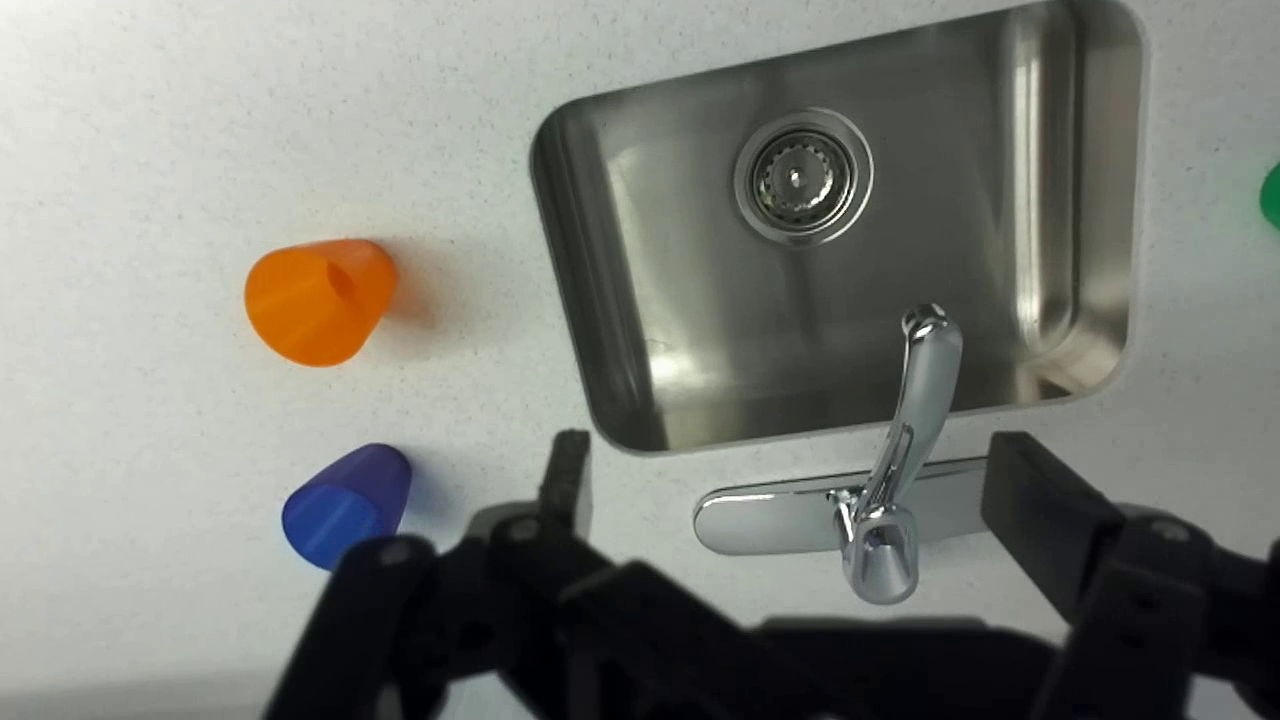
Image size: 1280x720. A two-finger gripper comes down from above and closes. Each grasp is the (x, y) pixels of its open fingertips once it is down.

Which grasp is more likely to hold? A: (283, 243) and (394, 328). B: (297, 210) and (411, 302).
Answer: A

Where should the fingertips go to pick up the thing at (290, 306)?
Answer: [[289, 235], [373, 347]]

